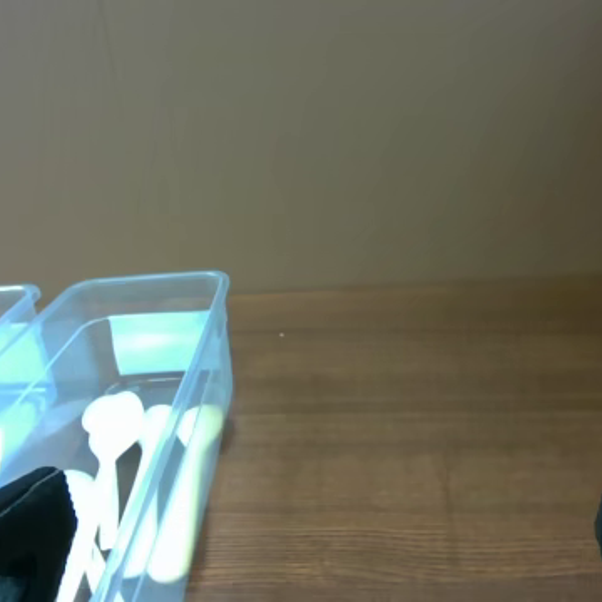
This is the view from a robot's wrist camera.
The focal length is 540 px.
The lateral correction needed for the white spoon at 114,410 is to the left.
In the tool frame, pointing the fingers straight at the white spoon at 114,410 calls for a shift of 16.7 centimeters left and 17.4 centimeters down.
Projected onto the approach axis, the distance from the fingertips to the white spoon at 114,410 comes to 26.3 centimeters.
